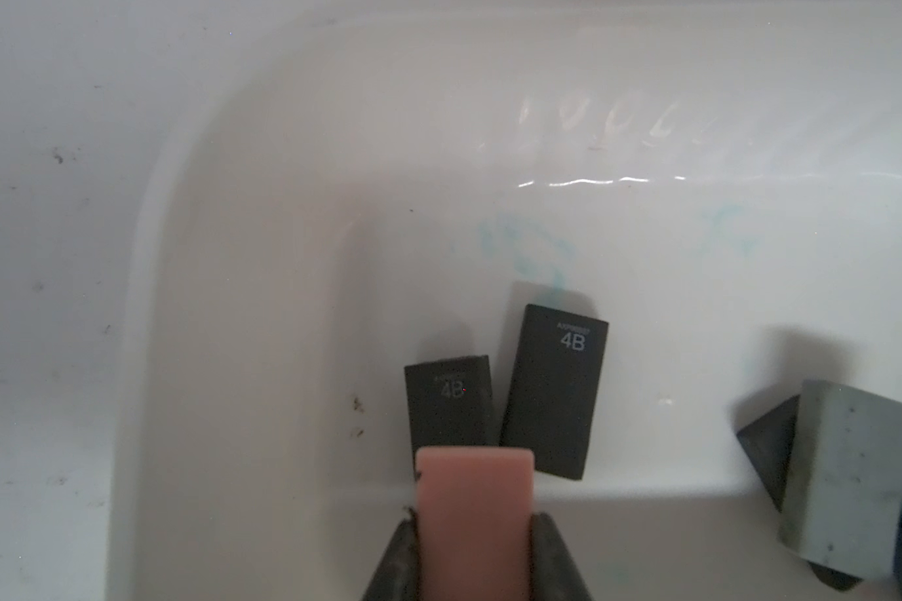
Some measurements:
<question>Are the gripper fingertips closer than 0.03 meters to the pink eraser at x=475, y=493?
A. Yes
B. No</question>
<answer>A.</answer>
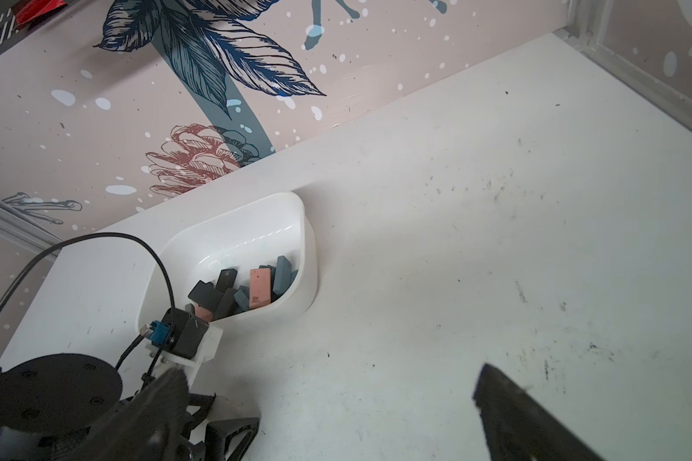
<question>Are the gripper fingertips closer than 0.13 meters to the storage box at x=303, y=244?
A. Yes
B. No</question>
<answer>B.</answer>
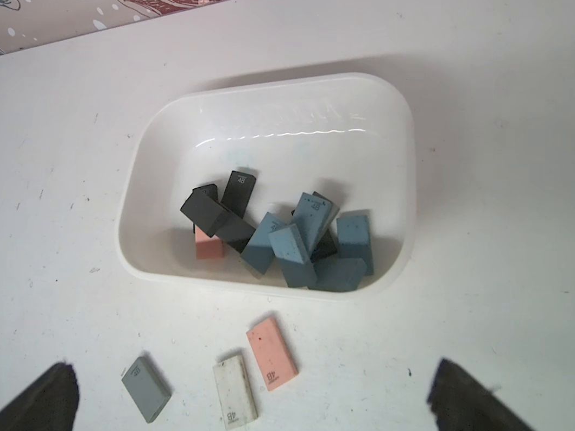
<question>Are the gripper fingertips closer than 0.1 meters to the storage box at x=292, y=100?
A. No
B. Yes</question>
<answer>A.</answer>
